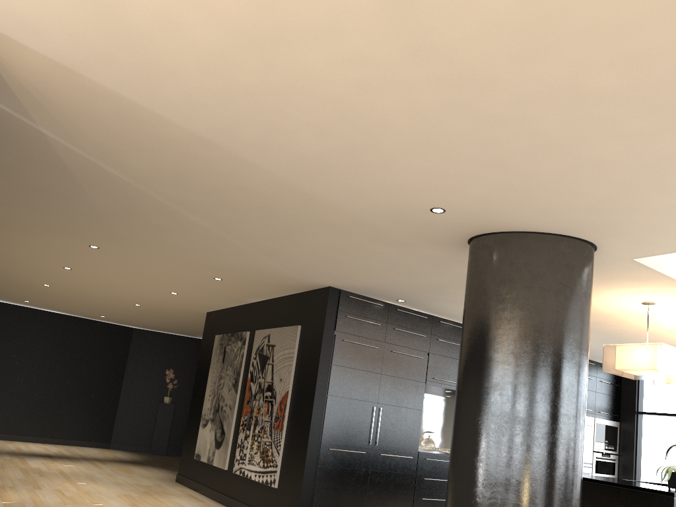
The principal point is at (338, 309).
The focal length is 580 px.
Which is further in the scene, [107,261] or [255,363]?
[255,363]

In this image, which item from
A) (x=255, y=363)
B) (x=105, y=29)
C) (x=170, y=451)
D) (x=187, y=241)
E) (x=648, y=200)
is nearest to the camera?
(x=105, y=29)

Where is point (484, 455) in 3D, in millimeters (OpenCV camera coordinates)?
(979, 976, 3882)

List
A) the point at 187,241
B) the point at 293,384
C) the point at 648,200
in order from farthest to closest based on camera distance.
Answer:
1. the point at 293,384
2. the point at 187,241
3. the point at 648,200

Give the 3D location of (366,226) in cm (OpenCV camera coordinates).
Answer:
(21, -63, 444)

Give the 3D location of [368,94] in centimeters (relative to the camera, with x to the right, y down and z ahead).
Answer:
(14, -98, 267)

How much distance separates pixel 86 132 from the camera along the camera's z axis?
3464 mm

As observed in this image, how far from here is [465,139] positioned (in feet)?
9.69

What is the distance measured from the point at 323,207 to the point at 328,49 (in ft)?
5.98

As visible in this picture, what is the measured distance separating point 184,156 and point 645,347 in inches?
165

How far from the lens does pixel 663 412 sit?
908cm

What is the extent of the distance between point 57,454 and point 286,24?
408 inches

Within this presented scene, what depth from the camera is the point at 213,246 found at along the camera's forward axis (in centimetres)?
559

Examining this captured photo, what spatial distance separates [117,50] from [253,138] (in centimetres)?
87

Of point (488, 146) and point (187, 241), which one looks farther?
point (187, 241)

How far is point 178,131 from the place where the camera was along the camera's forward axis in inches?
130

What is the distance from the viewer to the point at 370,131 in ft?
9.83

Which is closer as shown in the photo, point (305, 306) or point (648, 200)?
point (648, 200)

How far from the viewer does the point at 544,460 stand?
12.4 feet

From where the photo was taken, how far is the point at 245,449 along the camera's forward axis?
24.1 feet

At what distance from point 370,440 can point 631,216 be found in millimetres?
3985

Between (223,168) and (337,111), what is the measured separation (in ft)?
3.70

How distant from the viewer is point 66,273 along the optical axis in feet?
26.1
